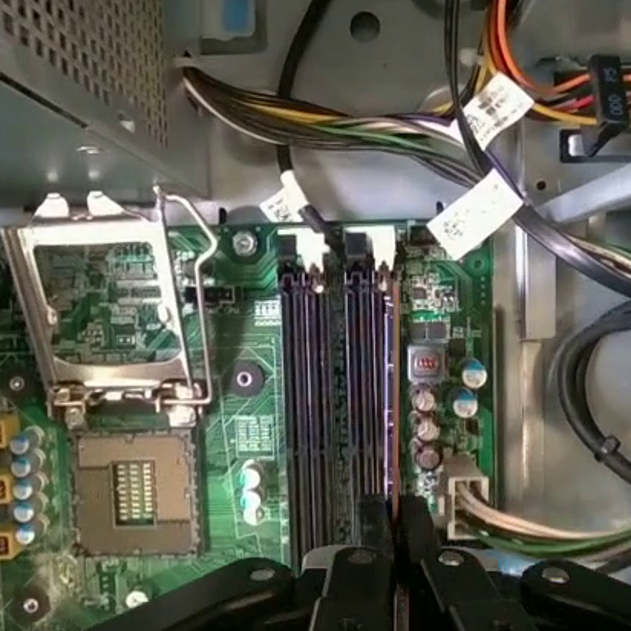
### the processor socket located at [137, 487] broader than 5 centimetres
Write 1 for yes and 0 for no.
0

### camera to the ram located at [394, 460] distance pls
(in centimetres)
18.8 centimetres

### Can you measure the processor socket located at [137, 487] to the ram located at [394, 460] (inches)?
3.3 inches

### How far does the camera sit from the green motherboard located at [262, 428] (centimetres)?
19.7 centimetres

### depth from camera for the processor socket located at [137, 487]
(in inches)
7.8 inches

